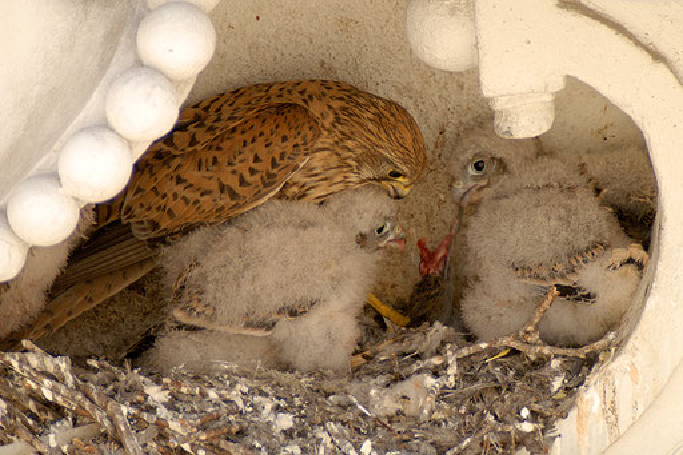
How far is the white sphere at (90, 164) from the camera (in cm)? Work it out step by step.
Edge pixels: (95, 126), (95, 203)
Physical span ≈ 5.1 cm
Span in the image = 203 - 126 = 77 px
Focal length ≈ 10190 px
Distance from the camera = focal length · physical span / span in the image = 10190 · 5.1 / 77 = 674.9 cm
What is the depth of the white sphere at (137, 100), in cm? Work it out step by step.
Edge pixels: (141, 66), (141, 142)
Physical span ≈ 5.1 cm
Span in the image = 142 - 66 = 76 px
Distance from the camera = focal length · physical span / span in the image = 10190 · 5.1 / 76 = 683.8 cm
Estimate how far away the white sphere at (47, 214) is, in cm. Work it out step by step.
Edge pixels: (5, 209), (80, 209)
Physical span ≈ 5.0 cm
Span in the image = 80 - 5 = 75 px
Distance from the camera = focal length · physical span / span in the image = 10190 · 5.0 / 75 = 679.3 cm
